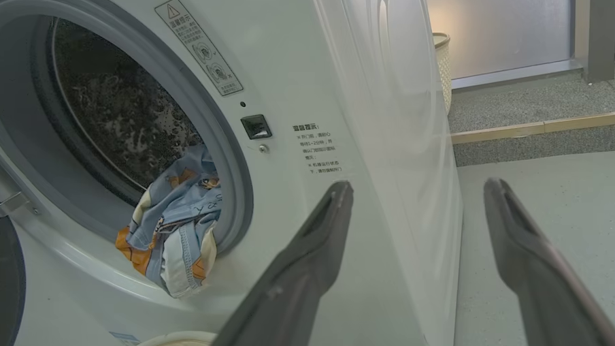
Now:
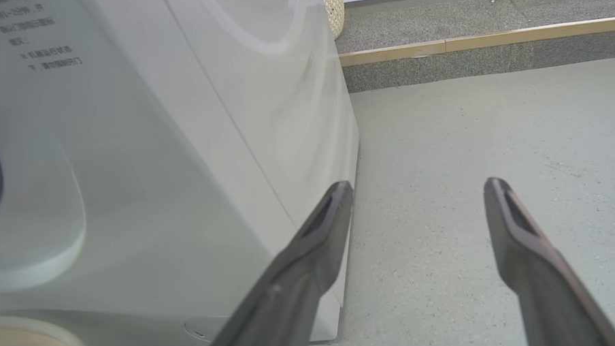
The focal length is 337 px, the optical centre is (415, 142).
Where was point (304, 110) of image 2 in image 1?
[433, 189]
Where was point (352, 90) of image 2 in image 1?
[457, 165]
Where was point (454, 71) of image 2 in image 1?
[552, 149]
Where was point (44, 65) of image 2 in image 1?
[319, 170]
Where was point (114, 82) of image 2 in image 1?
[356, 180]
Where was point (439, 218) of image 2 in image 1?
hidden
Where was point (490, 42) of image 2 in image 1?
[588, 123]
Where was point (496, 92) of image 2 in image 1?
[597, 171]
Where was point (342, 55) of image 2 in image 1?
[449, 135]
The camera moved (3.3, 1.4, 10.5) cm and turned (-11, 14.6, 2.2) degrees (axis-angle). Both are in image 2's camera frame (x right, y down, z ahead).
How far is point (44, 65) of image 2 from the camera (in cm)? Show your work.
Match in image 1: (319, 170)
Lens distortion: too large to triangulate
Estimated depth ≈ 16.6 cm
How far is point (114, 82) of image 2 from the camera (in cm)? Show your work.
Match in image 1: (356, 180)
Lens distortion: too large to triangulate
Estimated depth ≈ 17.6 cm
